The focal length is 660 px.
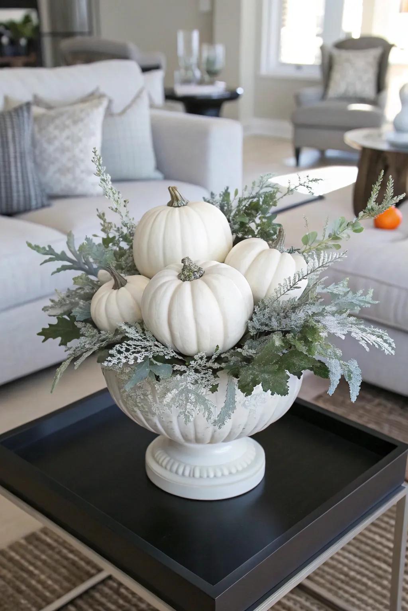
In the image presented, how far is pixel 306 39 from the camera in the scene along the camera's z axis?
6250 mm

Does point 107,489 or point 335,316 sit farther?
point 107,489

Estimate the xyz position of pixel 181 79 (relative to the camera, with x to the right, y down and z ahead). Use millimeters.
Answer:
(-167, -1681, 4922)

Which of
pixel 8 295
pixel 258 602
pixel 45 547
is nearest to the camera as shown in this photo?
pixel 258 602

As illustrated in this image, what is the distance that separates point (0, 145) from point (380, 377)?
1.51 metres

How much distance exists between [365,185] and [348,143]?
0.76 feet

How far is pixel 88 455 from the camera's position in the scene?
3.84 ft

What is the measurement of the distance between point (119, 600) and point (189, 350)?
714mm

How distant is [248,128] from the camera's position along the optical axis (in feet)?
22.4

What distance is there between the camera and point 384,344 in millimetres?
896

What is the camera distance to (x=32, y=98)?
108 inches

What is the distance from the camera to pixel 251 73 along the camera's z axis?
21.7 feet

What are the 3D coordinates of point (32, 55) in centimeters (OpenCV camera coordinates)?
(-192, -281, 743)

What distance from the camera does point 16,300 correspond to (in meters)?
2.01

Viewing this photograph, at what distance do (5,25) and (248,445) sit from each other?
7257 millimetres

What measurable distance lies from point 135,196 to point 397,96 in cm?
416

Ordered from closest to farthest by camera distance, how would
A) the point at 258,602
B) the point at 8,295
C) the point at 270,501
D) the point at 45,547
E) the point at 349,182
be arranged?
the point at 258,602 < the point at 270,501 < the point at 45,547 < the point at 8,295 < the point at 349,182

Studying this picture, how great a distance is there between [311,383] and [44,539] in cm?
101

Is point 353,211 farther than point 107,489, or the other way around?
point 353,211

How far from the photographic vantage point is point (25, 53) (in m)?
7.43

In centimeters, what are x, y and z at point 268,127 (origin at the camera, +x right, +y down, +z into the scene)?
(65, -180, 671)

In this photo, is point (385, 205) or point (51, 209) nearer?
point (385, 205)

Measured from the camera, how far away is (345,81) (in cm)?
527
